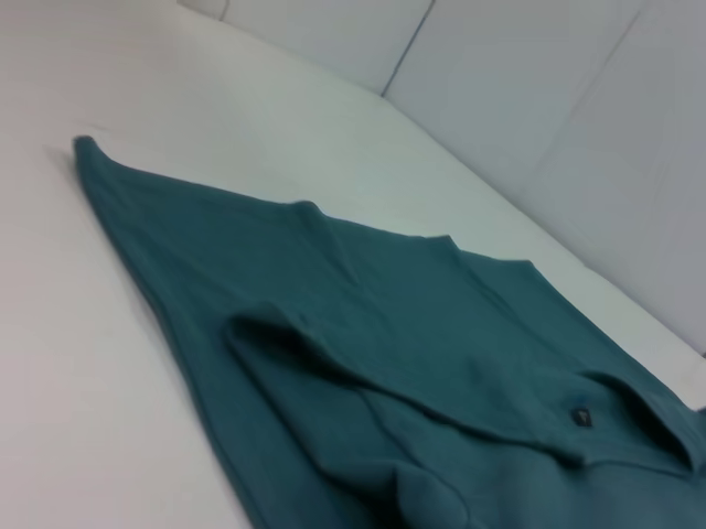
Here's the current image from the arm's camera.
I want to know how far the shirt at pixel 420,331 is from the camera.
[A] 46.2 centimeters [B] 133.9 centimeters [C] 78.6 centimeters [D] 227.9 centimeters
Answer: A
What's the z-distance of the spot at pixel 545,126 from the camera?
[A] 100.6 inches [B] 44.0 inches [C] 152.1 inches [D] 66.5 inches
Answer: B
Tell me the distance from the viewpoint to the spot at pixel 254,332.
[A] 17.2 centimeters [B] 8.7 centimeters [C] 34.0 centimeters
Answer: C
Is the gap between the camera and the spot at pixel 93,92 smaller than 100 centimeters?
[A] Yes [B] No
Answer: A
